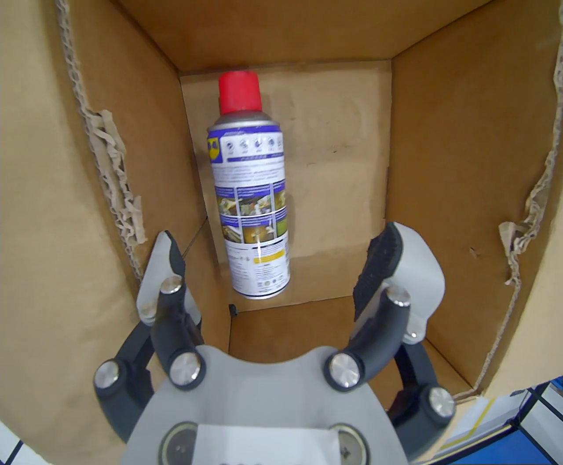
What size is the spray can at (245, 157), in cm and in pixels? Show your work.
Actual span ~ 19.0 cm
Endpoints: (241, 71), (253, 298)
Span in pixels = sqrt((253 - 241)**2 + (298 - 71)**2) = 227 px
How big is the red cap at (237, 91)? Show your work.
Actual span ~ 3.1 cm
Endpoints: (219, 94), (259, 89)
Span in pixels = sqrt((259 - 219)**2 + (94 - 89)**2) = 40 px
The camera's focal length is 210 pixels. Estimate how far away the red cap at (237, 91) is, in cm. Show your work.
Depth = focal length * actual span / span in pixels = 210 * 3.1 / 40 = 16.3 cm
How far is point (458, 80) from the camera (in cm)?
14.4
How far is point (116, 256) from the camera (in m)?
0.086
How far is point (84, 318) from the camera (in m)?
0.090
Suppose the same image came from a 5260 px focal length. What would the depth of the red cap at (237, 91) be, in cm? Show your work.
Depth = focal length * actual span / span in pixels = 5260 * 3.1 / 40 = 407.6 cm
